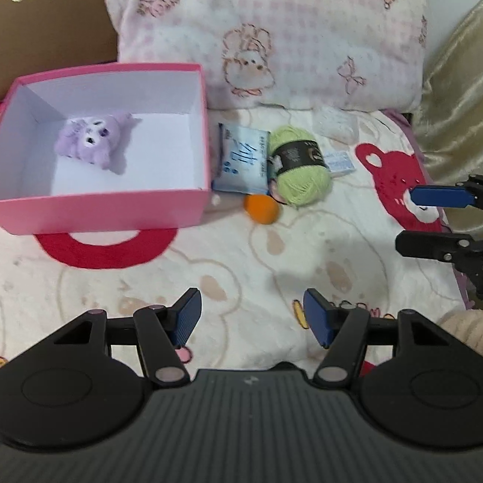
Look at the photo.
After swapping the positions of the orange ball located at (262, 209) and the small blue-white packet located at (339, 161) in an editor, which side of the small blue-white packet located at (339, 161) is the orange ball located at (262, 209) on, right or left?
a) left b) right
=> b
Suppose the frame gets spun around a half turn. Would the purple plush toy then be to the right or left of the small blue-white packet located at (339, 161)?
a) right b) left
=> a
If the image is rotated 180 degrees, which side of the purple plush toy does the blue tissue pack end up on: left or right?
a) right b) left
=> b
